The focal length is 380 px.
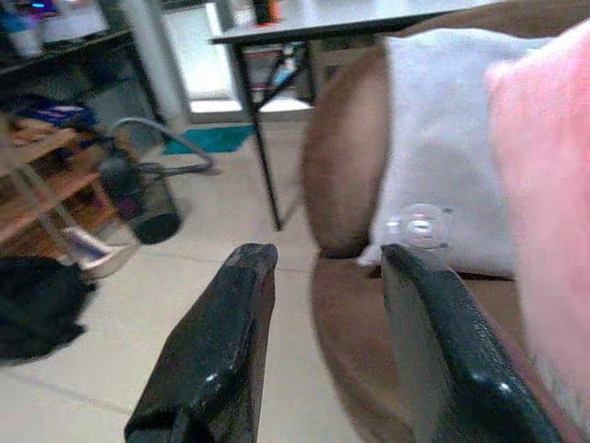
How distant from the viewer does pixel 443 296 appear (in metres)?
0.070

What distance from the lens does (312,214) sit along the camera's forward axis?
706 millimetres

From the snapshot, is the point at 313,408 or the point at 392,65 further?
the point at 313,408

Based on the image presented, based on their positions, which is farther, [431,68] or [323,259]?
[323,259]

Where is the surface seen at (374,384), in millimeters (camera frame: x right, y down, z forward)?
(112, 241, 560)

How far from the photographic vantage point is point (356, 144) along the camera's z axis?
2.194ft

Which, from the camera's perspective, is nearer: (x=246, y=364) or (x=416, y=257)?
(x=246, y=364)

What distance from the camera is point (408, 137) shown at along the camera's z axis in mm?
632

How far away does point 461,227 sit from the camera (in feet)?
1.919

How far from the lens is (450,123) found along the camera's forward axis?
59.7 cm

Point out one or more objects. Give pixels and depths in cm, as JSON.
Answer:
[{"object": "dark-legged table", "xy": [312, 23], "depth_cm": 98.0}]

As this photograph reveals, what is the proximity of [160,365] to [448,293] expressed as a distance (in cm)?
5.3

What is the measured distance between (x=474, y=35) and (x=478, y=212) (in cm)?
29.6

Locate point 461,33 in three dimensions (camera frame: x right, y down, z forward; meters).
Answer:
(0.268, -0.317, 0.617)

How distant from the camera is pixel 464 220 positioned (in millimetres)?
584

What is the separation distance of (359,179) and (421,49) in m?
0.246

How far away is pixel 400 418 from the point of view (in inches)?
21.30

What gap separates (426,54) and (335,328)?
491 millimetres
